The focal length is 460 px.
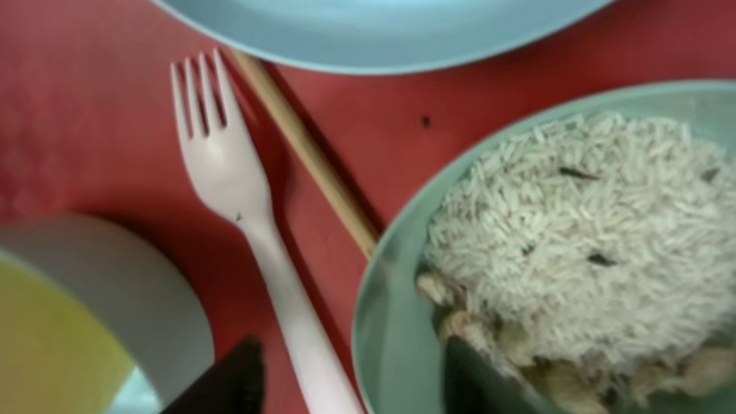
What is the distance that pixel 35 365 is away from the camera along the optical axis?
0.11 metres

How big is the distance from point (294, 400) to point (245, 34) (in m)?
0.14

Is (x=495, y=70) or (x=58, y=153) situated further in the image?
(x=58, y=153)

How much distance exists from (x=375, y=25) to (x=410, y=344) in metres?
0.09

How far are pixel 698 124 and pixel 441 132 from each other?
0.198 feet

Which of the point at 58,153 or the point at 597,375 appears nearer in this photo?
the point at 597,375

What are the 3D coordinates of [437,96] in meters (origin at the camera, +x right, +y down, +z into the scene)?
(0.019, -0.031, 0.128)

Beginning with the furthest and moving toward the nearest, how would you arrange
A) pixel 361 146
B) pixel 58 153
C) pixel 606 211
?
pixel 58 153 > pixel 361 146 > pixel 606 211

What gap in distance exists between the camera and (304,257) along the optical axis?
0.16 m

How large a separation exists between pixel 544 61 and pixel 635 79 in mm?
23

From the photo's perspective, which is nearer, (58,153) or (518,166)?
(518,166)

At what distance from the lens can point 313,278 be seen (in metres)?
0.16

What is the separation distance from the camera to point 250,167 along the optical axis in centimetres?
13.7

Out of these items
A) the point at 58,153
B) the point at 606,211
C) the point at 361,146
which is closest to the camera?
the point at 606,211

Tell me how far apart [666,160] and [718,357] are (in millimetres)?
59

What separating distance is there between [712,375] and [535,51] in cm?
10.1

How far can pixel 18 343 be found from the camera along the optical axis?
108mm

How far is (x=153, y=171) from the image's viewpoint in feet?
0.51

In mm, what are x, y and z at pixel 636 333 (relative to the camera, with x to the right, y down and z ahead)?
(73, 34, 127)

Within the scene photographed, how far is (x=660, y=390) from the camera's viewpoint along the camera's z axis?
134 millimetres

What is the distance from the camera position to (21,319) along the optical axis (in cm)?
11.2

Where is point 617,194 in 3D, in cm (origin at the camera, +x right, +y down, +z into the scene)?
(6.1, -0.3, 11.3)

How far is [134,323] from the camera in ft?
0.44
